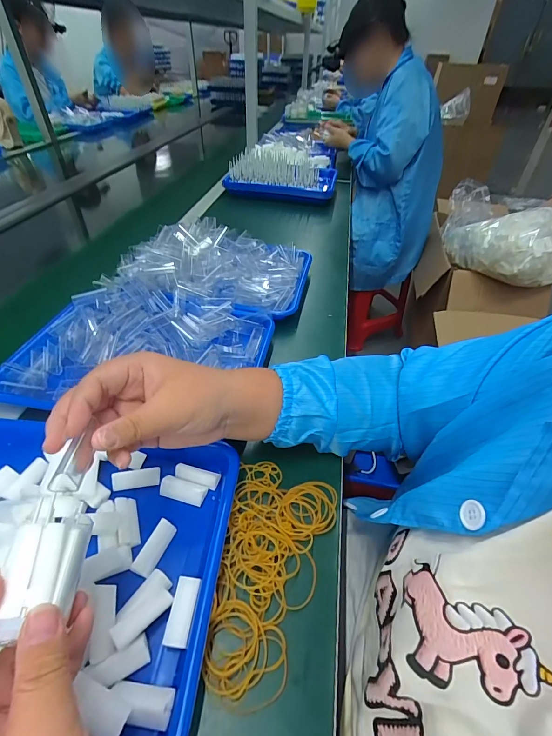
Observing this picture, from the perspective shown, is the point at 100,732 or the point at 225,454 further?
the point at 225,454

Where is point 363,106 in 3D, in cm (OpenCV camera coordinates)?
(30.4, -91.1, 121.0)

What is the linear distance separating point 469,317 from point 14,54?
176.9 cm

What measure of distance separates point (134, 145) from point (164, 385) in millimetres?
2543

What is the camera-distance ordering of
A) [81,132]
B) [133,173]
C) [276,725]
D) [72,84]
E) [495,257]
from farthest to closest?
[133,173], [72,84], [81,132], [495,257], [276,725]

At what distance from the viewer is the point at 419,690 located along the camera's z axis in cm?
21.7

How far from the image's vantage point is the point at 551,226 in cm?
97.5

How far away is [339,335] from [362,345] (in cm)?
118.9

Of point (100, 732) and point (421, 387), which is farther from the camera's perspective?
point (421, 387)

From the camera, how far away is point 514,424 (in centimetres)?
23.4

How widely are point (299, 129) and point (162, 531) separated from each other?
1788 mm

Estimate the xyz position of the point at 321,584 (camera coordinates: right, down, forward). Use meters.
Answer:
(0.041, 0.193, 0.311)

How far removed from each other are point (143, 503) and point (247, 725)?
19.0 centimetres

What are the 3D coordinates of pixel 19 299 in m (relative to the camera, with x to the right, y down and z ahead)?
(-1.425, -0.381, 1.932)

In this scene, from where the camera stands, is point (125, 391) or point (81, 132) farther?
point (81, 132)

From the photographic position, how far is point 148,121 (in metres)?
2.028

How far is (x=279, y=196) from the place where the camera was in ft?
3.281

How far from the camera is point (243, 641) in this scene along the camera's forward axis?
27.5 cm

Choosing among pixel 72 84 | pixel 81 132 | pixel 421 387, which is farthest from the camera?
pixel 72 84

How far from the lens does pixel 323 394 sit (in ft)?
1.160

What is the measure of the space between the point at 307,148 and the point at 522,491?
1487 millimetres

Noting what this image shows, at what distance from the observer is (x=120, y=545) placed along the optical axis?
30.4 centimetres

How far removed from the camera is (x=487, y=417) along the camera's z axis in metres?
0.269
